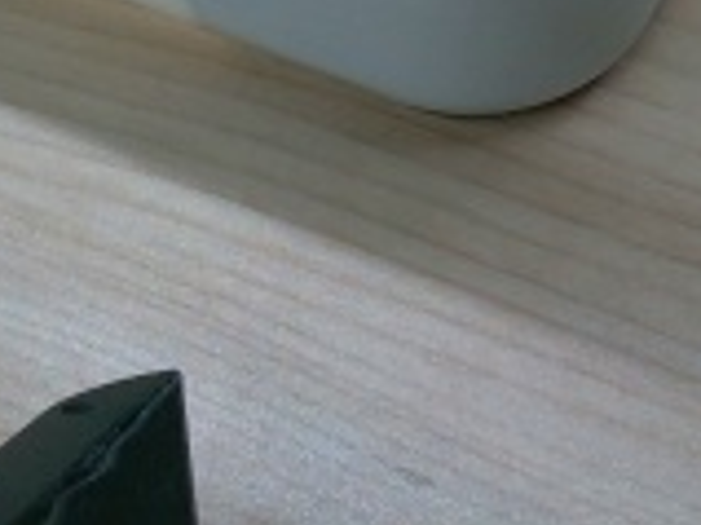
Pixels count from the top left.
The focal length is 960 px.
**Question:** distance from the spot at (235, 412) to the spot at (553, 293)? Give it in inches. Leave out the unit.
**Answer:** 1.6

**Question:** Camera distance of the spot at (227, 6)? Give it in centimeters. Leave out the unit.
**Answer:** 13.5

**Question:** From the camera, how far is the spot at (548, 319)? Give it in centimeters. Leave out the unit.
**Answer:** 11.5

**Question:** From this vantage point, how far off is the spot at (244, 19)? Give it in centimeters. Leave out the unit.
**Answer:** 13.5

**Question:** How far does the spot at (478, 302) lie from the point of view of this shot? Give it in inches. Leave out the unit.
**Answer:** 4.6

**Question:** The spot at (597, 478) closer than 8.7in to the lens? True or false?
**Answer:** true

